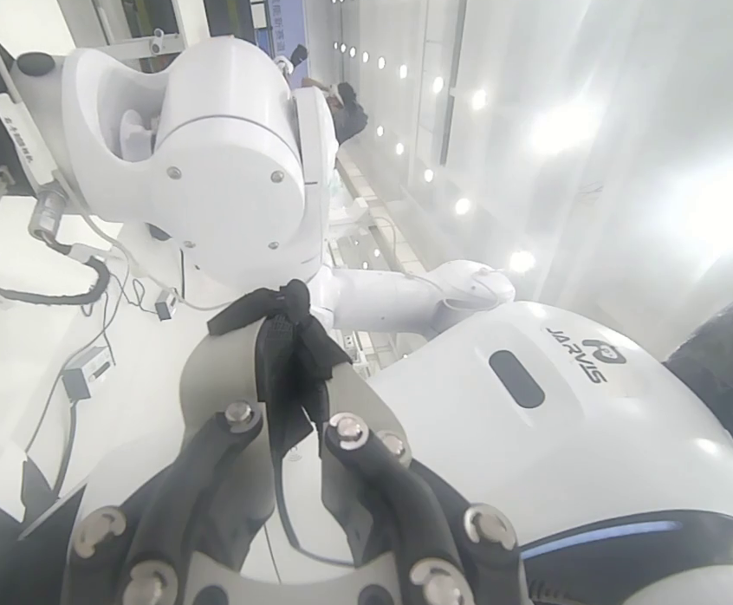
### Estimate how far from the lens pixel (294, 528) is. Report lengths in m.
0.326 metres

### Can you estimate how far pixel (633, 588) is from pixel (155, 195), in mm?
432 millimetres

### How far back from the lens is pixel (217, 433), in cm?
8.2 centimetres

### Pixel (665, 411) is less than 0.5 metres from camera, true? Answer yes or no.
yes

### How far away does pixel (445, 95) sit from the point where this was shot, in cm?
615.8 centimetres

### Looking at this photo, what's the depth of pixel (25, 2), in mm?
453 millimetres

